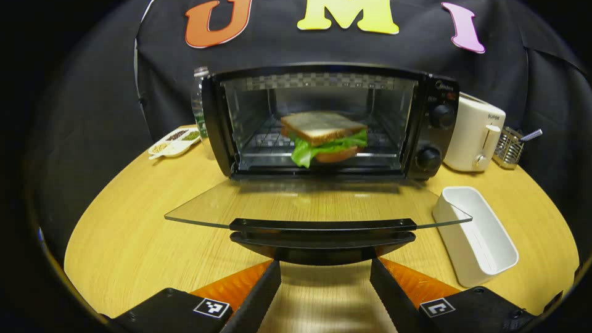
[request] What depth does the camera see the surface at (453, 298) at? Round it.
[reply] 5 cm
[request] What's the camera depth reading for the surface at (421, 47)?
(a) 45 cm
(b) 25 cm
(c) 80 cm
(d) 141 cm
[reply] a
[request] Compared to the surface at (276, 283), how much farther from the lens is the surface at (349, 50)?
(a) 83 cm
(b) 39 cm
[reply] b
[request] How far do you reckon the surface at (349, 50) is from the surface at (496, 180)?
(a) 59 cm
(b) 14 cm
(c) 22 cm
(d) 36 cm
[reply] a
